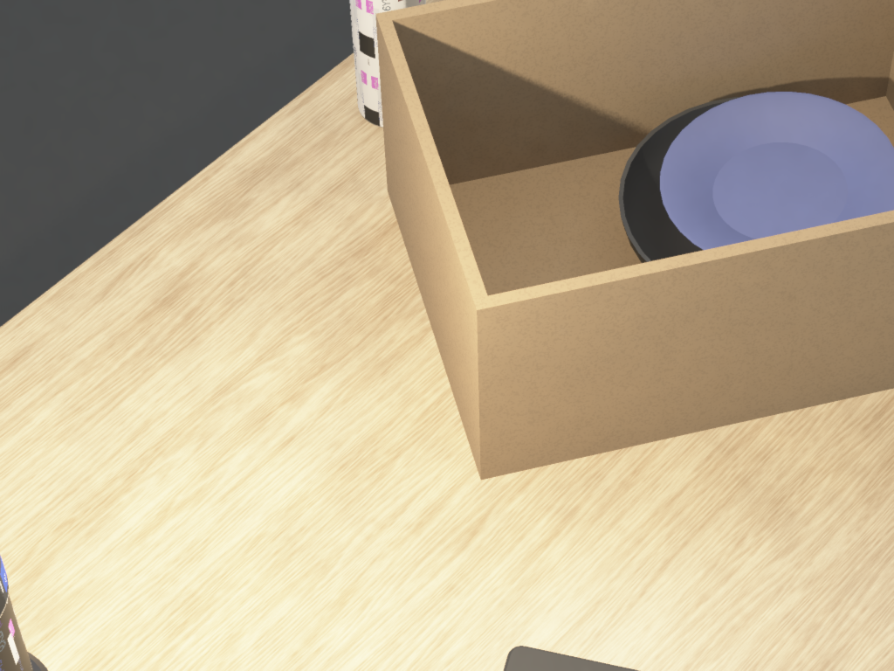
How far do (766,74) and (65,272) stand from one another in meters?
1.12

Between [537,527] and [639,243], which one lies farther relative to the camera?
[639,243]

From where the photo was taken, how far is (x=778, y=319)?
4.609 feet

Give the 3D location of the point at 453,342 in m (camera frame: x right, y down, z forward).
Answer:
(0.004, 0.005, 1.448)

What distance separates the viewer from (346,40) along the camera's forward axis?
2735 mm

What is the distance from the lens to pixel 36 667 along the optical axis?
4.386 feet

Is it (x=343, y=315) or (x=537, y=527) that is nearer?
(x=537, y=527)

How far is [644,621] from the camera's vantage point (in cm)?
138.7

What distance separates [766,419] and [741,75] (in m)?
0.27

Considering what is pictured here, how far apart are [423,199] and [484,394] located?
13.9 centimetres

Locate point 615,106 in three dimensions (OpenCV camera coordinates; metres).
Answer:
(0.118, -0.160, 1.595)

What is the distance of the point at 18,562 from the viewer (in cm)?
142.6

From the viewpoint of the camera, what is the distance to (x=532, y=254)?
1572 millimetres

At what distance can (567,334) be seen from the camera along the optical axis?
1.36 metres

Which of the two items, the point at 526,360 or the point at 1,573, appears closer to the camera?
the point at 1,573

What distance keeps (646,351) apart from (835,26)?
33.2 centimetres

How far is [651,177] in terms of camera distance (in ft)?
5.17
